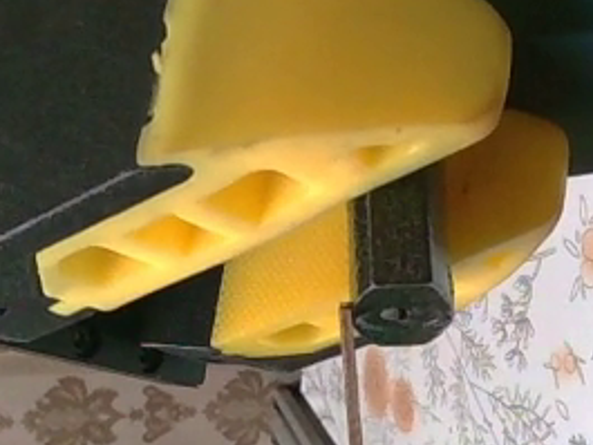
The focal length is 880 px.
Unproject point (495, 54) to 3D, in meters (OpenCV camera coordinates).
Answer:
(0.022, -0.019, 0.098)

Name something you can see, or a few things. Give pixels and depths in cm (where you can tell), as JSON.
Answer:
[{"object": "small padlock", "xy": [401, 285], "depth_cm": 10.0}, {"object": "key", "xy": [356, 437]}]

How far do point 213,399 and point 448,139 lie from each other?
2.056ft

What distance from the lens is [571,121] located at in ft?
0.38

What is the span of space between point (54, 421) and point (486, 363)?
1.371 feet

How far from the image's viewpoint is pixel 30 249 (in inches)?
4.09

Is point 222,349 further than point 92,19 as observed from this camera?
Yes

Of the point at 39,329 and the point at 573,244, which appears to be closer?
the point at 39,329

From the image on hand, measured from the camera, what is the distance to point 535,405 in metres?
0.32

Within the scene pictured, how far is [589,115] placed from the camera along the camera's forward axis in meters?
0.11

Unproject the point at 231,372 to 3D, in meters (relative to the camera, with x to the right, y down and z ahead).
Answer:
(-0.051, 0.120, 0.698)

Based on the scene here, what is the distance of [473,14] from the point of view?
9.8cm

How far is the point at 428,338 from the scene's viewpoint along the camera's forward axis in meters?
0.11

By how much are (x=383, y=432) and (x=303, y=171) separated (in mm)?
398

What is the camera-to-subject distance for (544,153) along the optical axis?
0.12m

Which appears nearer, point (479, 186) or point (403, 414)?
point (479, 186)

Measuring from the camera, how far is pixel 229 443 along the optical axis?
0.71 metres
